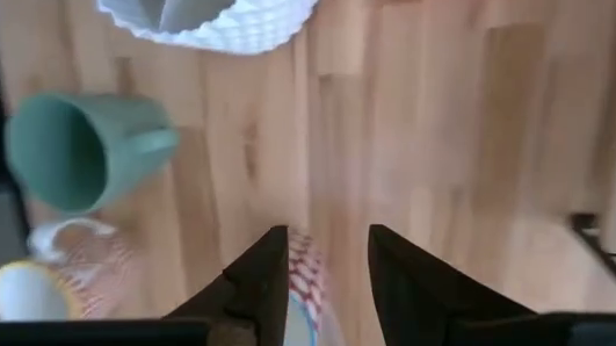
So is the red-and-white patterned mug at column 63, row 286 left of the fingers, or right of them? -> left
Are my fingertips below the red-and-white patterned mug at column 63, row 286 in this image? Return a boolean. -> false
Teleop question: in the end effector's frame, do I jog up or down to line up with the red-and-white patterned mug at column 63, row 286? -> down
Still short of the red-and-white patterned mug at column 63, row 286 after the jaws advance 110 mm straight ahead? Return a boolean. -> true
